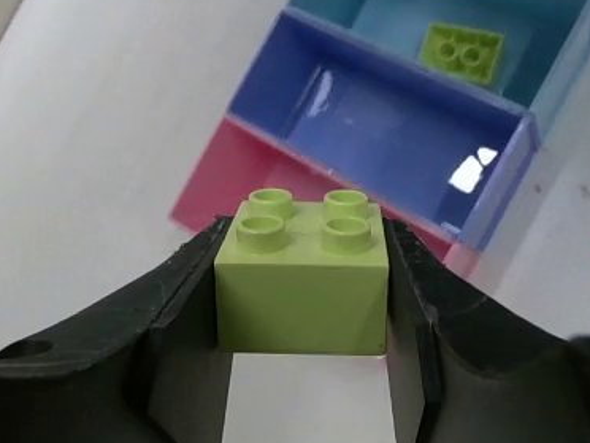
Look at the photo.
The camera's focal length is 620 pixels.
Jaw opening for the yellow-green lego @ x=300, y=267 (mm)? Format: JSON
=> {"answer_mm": 31}
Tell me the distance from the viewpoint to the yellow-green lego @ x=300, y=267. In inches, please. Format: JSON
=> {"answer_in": 4.4}
